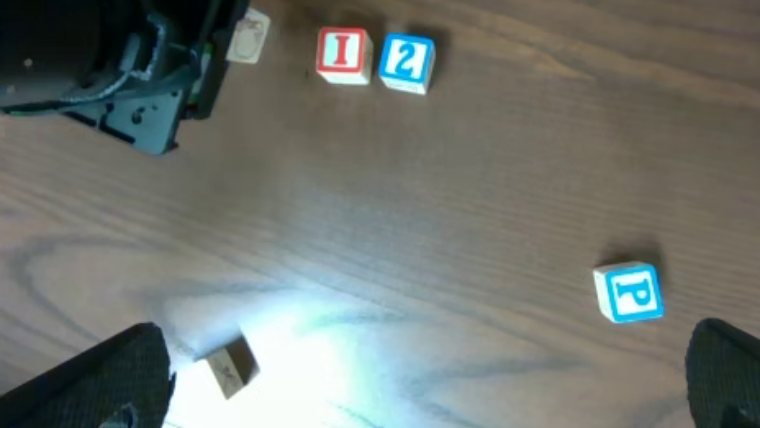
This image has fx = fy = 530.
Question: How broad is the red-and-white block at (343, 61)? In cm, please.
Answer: About 3.6 cm.

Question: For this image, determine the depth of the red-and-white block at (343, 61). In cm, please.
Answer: That's 34.0 cm.

